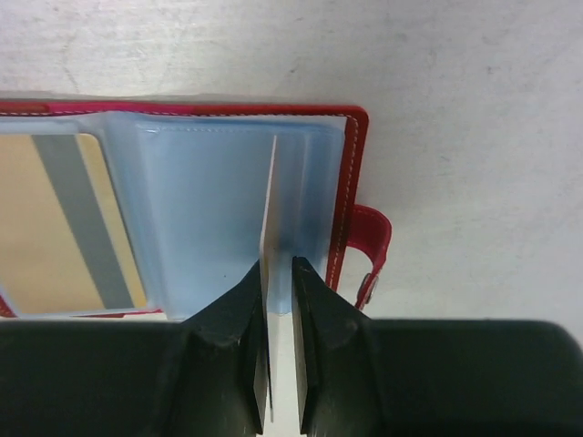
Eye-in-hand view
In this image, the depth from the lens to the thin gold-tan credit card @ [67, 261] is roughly 14.2 centimeters.
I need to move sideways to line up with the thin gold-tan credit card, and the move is 8.5 centimeters left.
